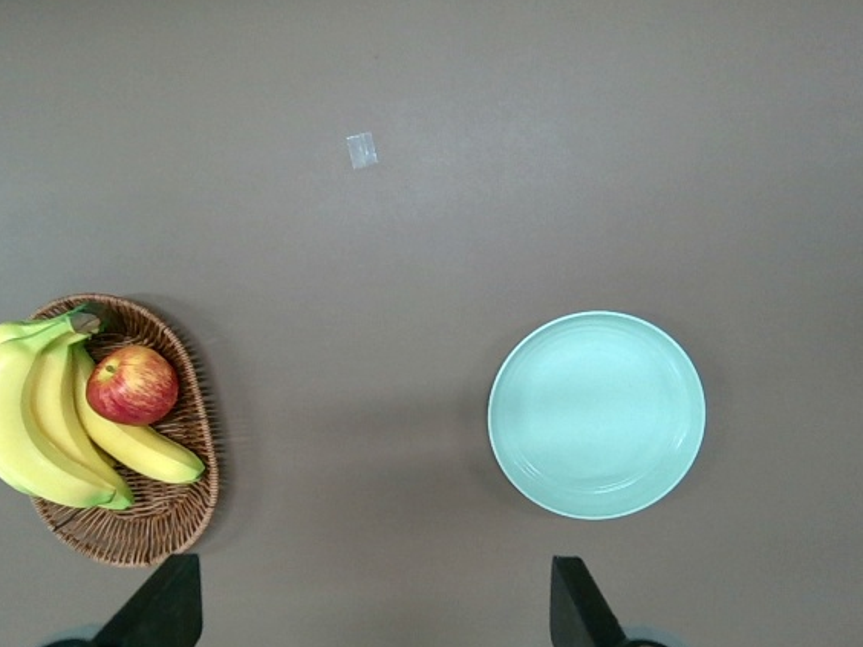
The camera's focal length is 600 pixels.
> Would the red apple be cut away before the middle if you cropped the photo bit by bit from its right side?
No.
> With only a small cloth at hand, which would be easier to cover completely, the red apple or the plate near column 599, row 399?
The red apple.
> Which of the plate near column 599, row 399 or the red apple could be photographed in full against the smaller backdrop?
The red apple.
